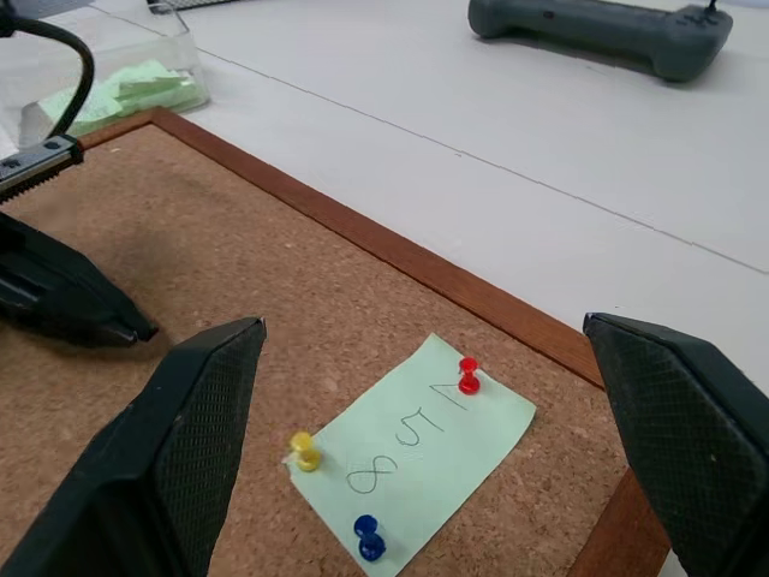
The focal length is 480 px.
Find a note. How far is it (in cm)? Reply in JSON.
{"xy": [413, 446], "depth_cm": 15.7}
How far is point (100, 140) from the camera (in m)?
0.318
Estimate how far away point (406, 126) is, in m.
0.336
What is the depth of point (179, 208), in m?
0.260
